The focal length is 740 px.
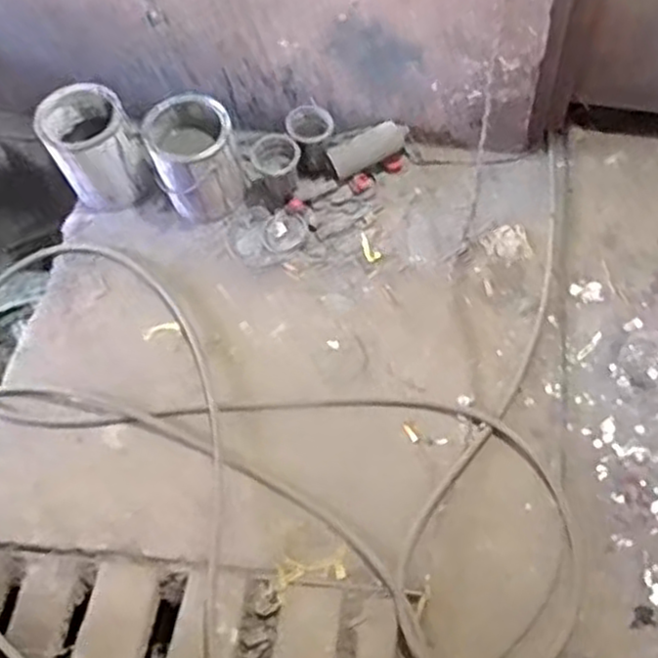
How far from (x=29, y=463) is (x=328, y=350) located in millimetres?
612

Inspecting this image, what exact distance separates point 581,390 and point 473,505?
0.33 m

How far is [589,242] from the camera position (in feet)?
5.27

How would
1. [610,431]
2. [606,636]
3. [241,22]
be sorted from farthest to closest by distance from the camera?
[241,22]
[610,431]
[606,636]

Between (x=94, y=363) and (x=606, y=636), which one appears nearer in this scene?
(x=606, y=636)

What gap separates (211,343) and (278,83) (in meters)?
0.58

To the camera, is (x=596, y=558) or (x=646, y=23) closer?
(x=596, y=558)

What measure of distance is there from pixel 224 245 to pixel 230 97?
1.076ft

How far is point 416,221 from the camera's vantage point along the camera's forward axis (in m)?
1.65

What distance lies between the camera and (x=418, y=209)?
1667 mm

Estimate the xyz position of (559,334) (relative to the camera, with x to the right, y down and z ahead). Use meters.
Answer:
(0.481, 0.012, 1.500)

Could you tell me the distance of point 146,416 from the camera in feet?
4.92

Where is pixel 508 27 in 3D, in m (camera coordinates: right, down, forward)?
(0.341, -0.567, 1.397)

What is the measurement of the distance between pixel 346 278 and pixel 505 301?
0.34 meters

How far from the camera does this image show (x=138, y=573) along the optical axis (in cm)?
138.6

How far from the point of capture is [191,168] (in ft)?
5.12

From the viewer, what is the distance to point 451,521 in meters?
1.33

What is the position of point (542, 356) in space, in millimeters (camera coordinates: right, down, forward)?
(437, 56, 1475)

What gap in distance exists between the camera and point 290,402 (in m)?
1.48

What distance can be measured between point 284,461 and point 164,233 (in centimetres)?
60.8

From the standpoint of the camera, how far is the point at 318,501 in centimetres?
138.5

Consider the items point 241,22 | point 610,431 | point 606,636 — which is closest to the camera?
point 606,636
